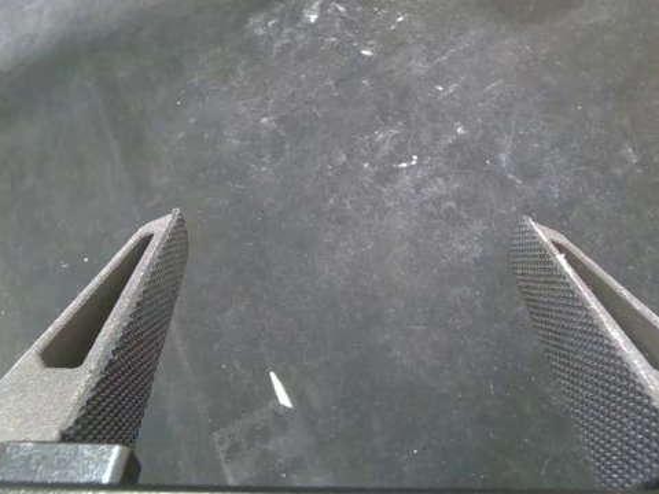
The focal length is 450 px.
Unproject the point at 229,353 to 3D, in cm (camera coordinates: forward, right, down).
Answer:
(25.0, -5.6, 6.0)

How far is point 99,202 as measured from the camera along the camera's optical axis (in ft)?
1.066

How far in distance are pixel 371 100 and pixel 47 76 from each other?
31.8 centimetres

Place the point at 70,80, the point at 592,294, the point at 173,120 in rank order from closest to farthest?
the point at 592,294 < the point at 173,120 < the point at 70,80

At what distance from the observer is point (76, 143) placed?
14.12 inches

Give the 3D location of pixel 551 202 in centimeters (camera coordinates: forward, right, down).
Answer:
(24.0, 11.8, -2.4)

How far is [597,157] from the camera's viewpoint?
0.799ft

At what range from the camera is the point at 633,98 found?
0.252m

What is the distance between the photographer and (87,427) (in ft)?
0.259

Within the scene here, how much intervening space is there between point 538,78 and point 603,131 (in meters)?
0.051

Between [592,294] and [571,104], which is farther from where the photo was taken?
[571,104]

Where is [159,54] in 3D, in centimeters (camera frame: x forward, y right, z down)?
(37.6, -14.5, -16.5)

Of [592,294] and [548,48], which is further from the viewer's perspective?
[548,48]

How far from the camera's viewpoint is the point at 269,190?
289 mm

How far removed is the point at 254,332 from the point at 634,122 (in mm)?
239

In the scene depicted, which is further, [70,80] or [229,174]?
[70,80]

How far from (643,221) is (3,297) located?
40.5 centimetres

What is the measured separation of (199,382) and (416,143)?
0.190 meters

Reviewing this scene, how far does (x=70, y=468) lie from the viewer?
0.221 feet

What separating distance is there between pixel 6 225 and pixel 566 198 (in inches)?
15.52

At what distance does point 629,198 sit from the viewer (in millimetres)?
231

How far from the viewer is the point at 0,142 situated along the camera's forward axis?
0.386 m

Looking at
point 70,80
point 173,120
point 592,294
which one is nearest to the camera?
point 592,294
